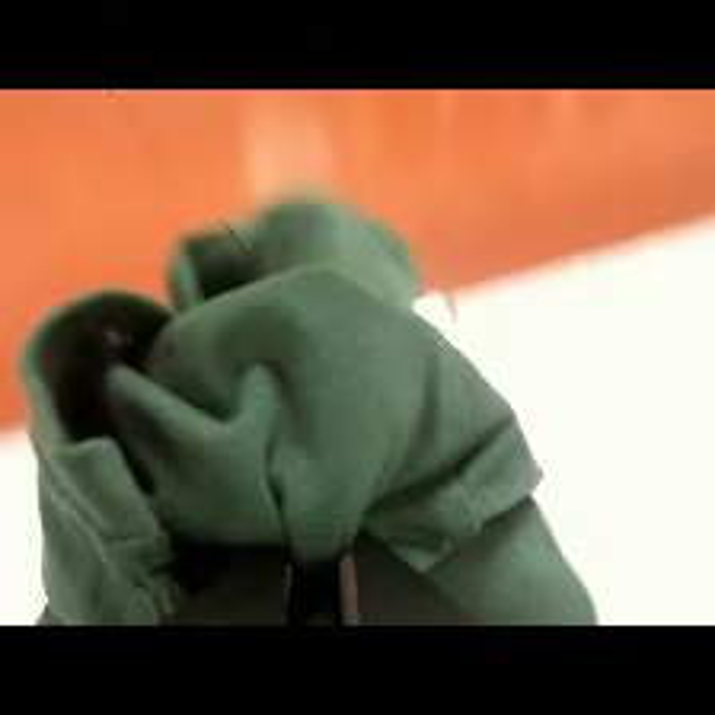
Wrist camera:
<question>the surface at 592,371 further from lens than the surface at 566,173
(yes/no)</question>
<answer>No.</answer>
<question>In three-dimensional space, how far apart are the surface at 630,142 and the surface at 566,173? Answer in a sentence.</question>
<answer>That's roughly 5.5 centimeters.</answer>
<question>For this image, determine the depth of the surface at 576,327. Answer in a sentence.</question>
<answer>It's roughly 51.5 centimeters from the lens.</answer>
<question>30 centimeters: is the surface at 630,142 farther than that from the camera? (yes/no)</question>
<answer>Yes.</answer>
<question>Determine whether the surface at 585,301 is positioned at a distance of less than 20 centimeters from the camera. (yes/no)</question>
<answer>No.</answer>
